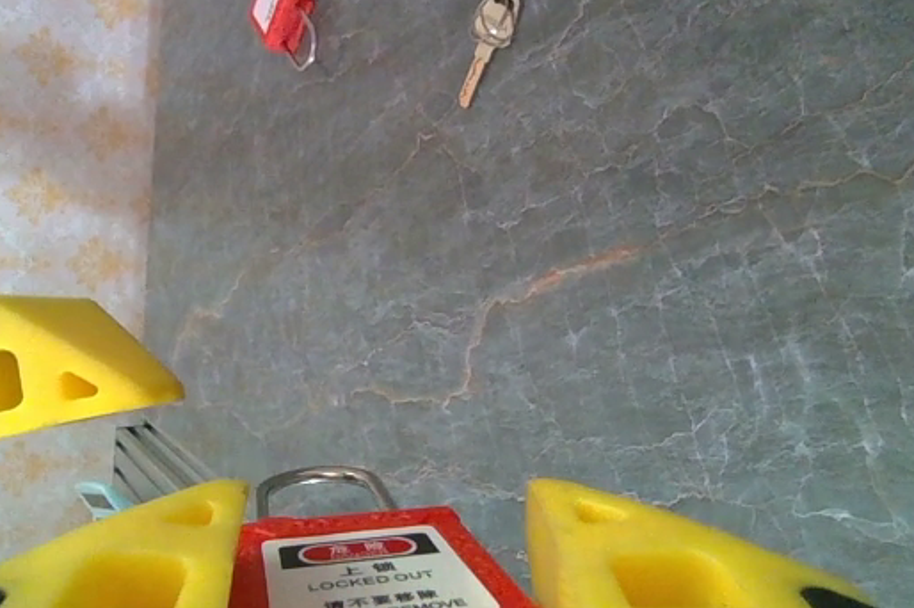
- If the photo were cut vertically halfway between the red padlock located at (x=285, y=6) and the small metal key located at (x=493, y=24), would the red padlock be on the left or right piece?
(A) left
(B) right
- A
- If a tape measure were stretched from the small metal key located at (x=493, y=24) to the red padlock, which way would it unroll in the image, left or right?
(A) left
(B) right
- A
